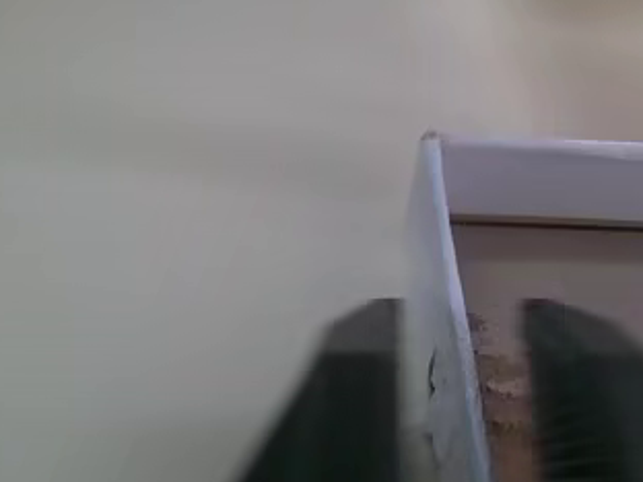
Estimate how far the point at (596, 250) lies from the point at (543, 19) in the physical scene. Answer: 5.9 centimetres
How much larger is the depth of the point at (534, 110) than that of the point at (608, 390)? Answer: 7.1 centimetres
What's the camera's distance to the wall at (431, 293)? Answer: 10.2 centimetres
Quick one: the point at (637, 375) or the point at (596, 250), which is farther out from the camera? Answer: The point at (596, 250)
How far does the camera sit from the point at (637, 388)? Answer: 7.6 centimetres
